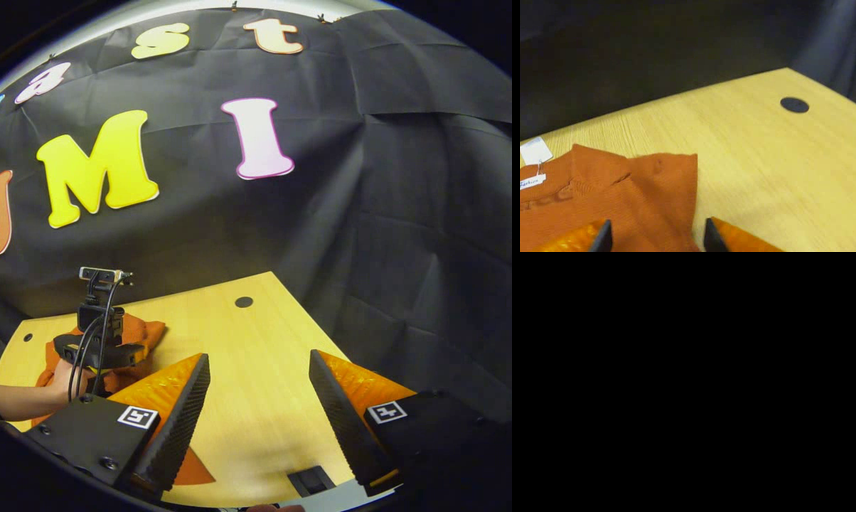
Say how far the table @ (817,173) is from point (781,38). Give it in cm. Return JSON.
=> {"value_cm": 31.4}
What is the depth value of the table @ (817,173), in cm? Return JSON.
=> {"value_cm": 24.1}
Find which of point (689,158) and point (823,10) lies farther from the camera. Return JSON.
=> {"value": "point (823,10)"}
